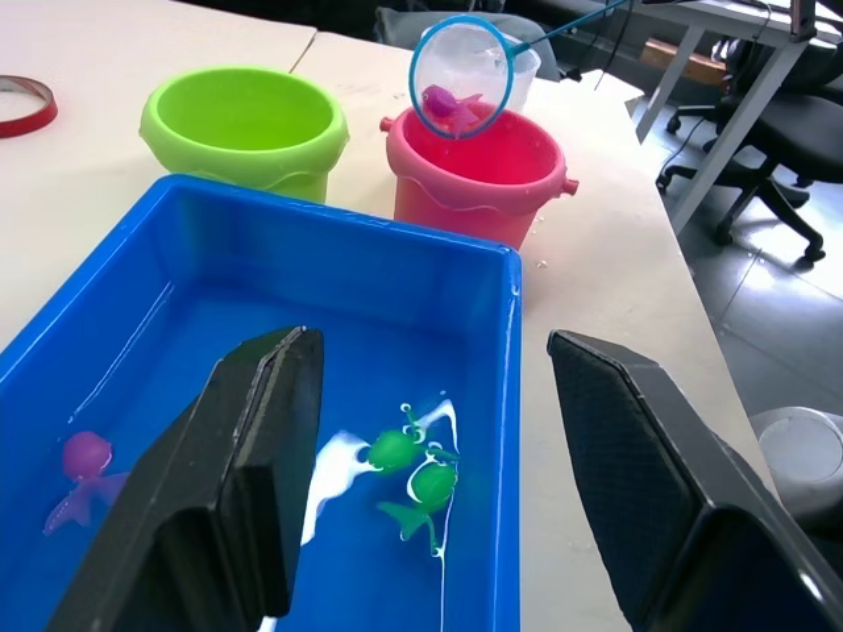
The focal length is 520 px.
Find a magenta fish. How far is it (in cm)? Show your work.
Pixel: (86, 457)
Endpoints: (80, 522), (101, 437)
Size in the image = sqrt((101 - 80)**2 + (522 - 437)**2) = 88 px
Real size ~ 3.2 cm
Distance = focal length * real size / size in the image = 520 * 3.2 / 88 = 18.9 cm
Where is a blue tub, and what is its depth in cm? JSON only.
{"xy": [208, 266], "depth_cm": 28.3}
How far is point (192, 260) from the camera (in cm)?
27.8
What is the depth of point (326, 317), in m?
0.284
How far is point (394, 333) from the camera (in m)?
0.287
